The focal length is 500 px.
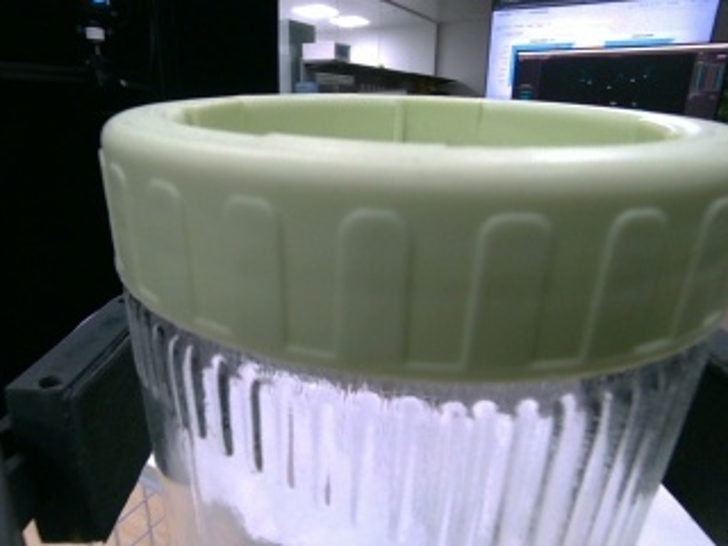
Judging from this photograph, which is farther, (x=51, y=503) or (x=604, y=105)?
(x=604, y=105)

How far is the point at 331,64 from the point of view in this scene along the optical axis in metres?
4.66

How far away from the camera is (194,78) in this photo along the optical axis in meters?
1.33

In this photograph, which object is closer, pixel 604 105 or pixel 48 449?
pixel 48 449

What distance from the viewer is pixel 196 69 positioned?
1.32m

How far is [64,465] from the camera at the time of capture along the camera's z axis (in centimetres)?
6.5

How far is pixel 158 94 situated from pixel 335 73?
12.233ft

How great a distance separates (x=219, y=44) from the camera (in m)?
1.29

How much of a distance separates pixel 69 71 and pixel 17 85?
0.13 m

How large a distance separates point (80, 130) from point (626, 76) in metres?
1.57

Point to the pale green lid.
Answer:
(426,228)

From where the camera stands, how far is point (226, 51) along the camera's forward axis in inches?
51.01

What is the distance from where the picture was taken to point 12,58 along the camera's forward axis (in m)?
1.06

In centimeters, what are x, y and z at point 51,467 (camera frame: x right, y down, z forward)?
(-4.3, 2.7, 6.5)

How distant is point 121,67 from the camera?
1249 millimetres

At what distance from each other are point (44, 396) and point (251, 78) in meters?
1.38

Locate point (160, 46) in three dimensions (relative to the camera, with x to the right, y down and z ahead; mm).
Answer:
(-539, -598, 1273)
